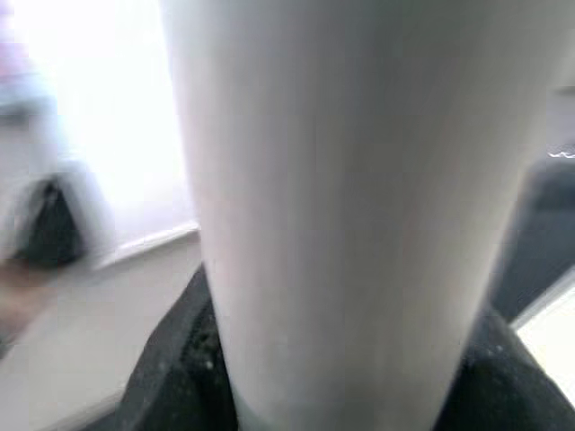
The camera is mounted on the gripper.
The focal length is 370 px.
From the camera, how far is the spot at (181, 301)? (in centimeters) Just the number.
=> 6.9
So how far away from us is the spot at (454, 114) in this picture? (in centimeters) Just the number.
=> 4.3
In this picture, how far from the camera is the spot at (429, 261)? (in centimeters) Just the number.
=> 5.2
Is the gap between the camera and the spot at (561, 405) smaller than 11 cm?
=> yes
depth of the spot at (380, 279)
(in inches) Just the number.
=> 2.1
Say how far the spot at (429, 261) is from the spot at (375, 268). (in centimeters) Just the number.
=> 0.8
